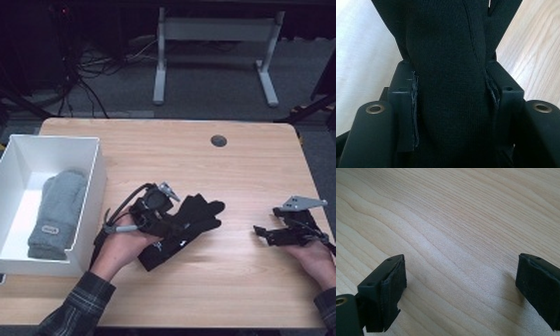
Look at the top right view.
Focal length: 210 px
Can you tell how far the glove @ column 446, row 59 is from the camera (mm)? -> 86 mm
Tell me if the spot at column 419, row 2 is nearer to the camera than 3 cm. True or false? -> false
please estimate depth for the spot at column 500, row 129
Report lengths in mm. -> 90 mm
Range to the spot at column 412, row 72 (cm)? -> 9.6 cm
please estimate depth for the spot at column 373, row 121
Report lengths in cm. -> 6.9 cm
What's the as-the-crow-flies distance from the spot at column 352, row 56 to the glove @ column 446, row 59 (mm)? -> 118 mm
